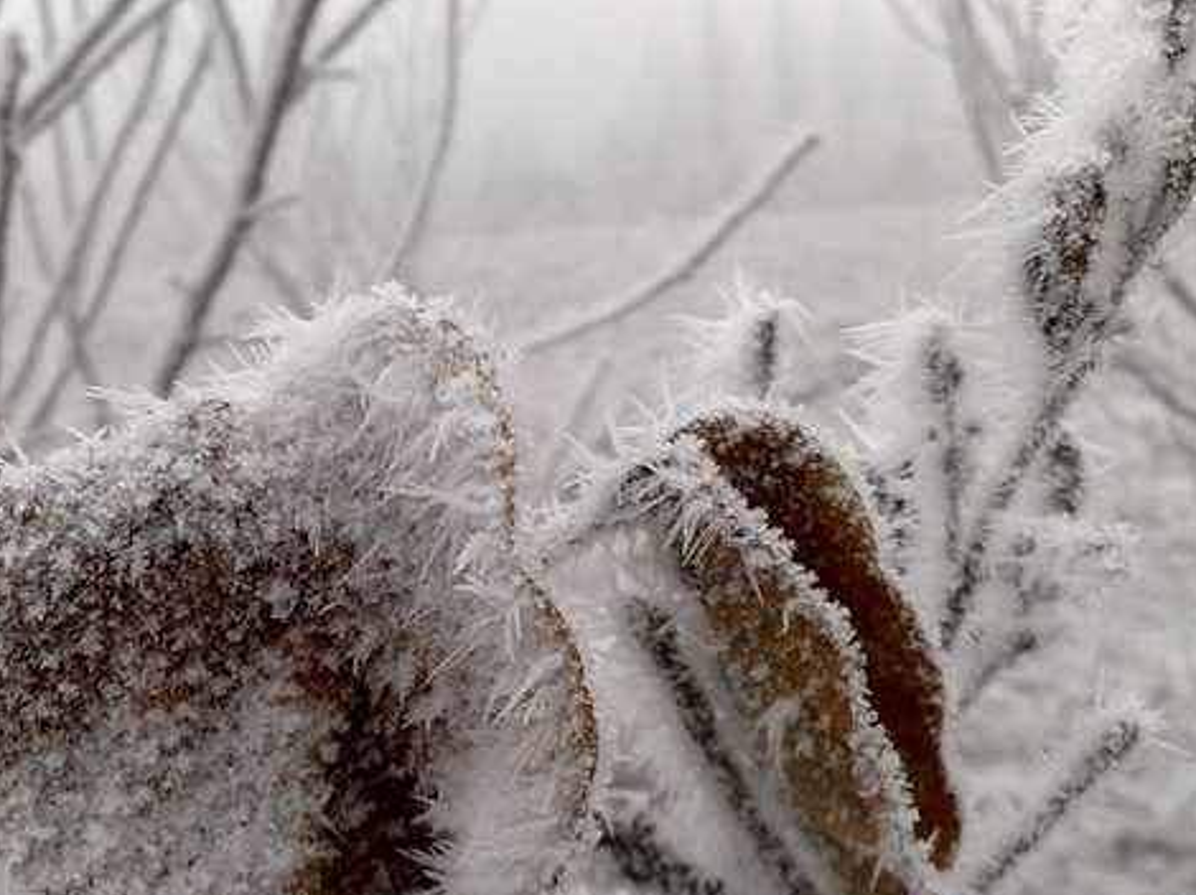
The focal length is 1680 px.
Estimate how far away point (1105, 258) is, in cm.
20.2
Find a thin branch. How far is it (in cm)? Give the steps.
Pixel: (688, 255)
Edge pixels: (528, 352), (818, 143)
Size in pixels = √((818 − 528)² + (352 − 143)²) = 357 px
True size ≈ 10.0 cm
Depth = focal length × true size / size in pixels = 1680 × 10.0 / 357 = 47.1 cm
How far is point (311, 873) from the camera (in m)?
0.193
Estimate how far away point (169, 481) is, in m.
0.177
